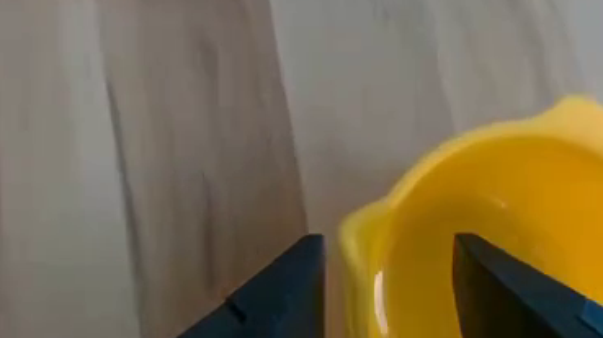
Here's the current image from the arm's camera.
Is the closest approach of the TCP's axis to the yellow cup at 540,182 within 5 cm? Return a boolean.
true
How far forward is the yellow cup at 540,182, measured from the fingertips along where the gripper points? Answer in centimeters.
1.8 cm
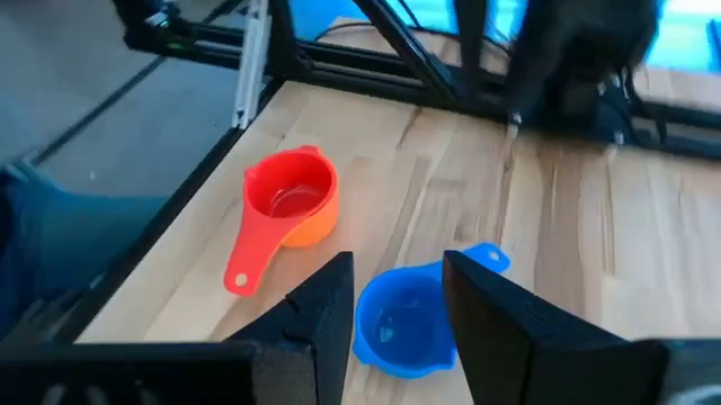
How far forward is the blue cup at 403,343, measured from the fingertips along where the gripper points? Answer in centimeters.
13.0 cm
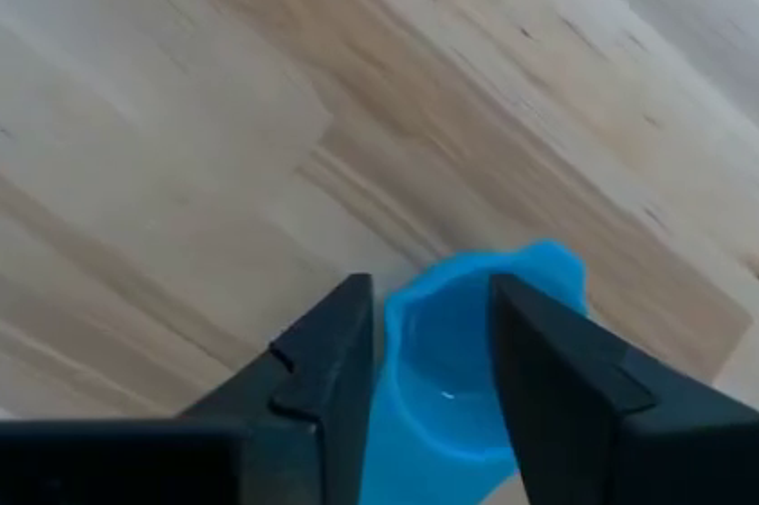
How far forward is the blue cup at 438,453, measured from the fingertips along where the gripper points? Answer in centimeters.
3.5 cm
